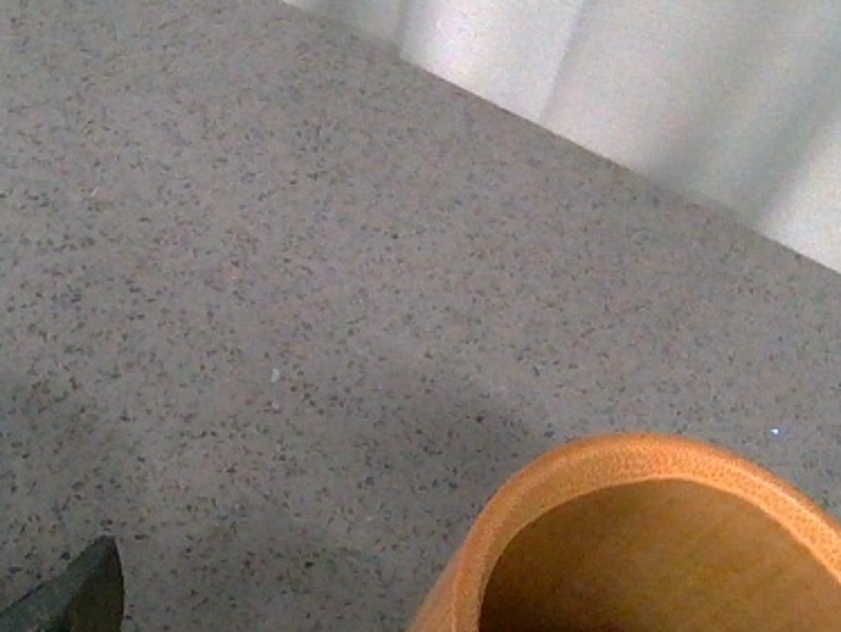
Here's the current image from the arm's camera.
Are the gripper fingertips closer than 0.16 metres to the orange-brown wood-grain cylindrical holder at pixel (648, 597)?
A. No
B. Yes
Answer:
B
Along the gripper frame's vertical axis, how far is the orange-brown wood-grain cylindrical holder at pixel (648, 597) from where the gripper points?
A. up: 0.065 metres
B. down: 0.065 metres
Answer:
B
